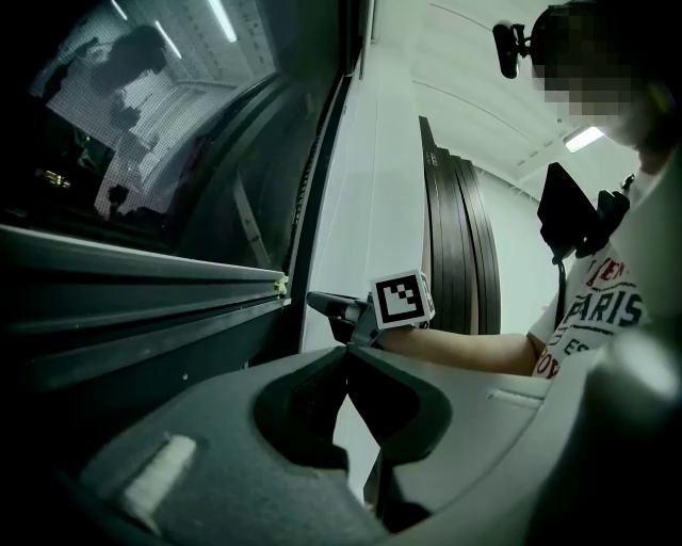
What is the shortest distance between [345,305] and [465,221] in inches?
23.75

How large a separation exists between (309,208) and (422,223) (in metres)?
0.263

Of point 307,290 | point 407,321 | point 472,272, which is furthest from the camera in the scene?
point 472,272

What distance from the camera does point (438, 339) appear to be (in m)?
0.176

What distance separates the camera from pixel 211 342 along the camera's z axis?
11.9cm

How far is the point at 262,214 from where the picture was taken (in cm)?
20.3

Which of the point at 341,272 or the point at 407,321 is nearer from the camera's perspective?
the point at 407,321

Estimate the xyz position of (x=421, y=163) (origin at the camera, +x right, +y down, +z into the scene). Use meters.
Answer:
(0.215, -0.292, 0.365)

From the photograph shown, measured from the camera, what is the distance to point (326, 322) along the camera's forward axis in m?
0.337

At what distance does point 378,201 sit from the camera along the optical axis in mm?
355

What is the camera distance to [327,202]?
35.5cm

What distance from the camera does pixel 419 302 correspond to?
176mm

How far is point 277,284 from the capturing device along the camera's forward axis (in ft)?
0.836

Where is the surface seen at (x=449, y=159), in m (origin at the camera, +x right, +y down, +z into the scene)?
(0.465, -0.486, 0.541)

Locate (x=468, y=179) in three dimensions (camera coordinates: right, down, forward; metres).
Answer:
(0.547, -0.396, 0.536)

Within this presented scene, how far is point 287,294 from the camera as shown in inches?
11.05

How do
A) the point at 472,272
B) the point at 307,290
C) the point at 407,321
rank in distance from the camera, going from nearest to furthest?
the point at 407,321, the point at 307,290, the point at 472,272

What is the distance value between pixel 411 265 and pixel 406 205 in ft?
0.475

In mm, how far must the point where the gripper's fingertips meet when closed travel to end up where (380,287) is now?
100

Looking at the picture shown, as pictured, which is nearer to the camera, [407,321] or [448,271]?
[407,321]

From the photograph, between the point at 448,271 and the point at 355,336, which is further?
the point at 448,271

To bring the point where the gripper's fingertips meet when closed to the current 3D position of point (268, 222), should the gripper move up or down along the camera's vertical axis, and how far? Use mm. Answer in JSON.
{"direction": "up", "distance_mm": 124}

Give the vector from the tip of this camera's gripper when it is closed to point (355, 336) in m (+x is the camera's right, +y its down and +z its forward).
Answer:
(0.008, 0.031, 0.085)

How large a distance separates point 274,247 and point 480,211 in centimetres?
76.4

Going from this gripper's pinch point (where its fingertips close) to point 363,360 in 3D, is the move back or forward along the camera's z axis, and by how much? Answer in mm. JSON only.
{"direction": "back", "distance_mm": 24}

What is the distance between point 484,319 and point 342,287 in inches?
22.85

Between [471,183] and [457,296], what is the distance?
1.642ft
